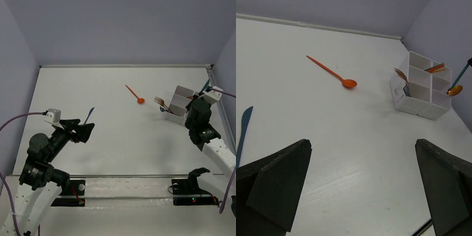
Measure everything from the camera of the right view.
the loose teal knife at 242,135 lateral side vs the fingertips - left
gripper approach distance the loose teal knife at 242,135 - 0.13m
